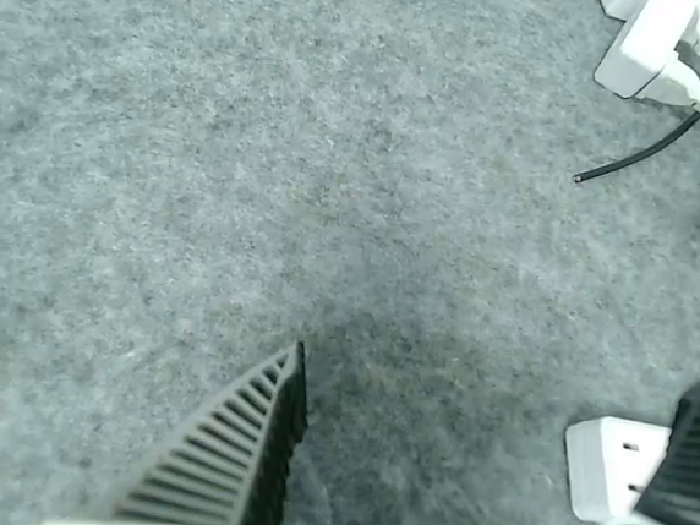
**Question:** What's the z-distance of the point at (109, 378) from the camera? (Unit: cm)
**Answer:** 15.4

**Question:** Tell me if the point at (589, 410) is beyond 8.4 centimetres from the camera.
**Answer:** Yep

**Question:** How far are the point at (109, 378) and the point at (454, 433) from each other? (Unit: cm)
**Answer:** 10.4

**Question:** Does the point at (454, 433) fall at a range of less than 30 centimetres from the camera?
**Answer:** Yep

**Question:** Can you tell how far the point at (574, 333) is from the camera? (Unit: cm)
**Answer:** 20.2

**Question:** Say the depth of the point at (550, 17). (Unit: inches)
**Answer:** 10.9

